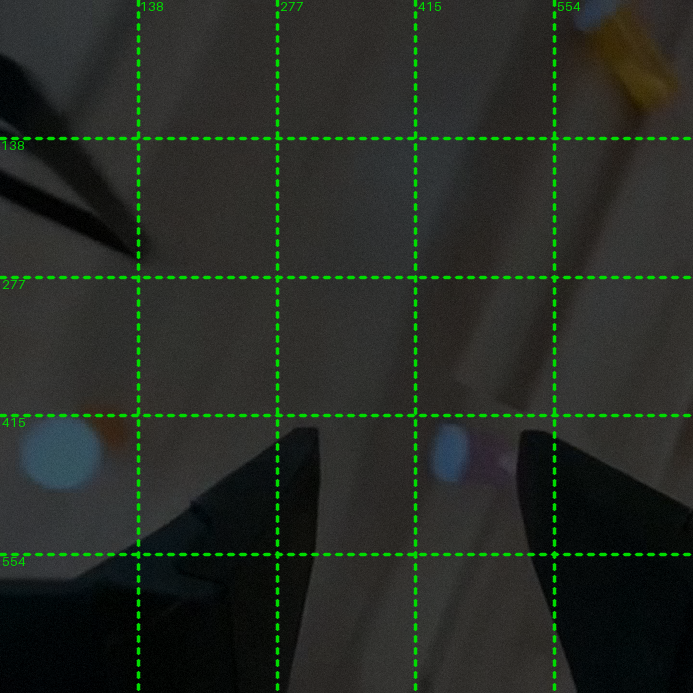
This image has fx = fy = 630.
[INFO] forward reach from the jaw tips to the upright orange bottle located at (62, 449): 10.1 centimeters.
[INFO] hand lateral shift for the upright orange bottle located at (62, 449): 12.3 centimeters left.
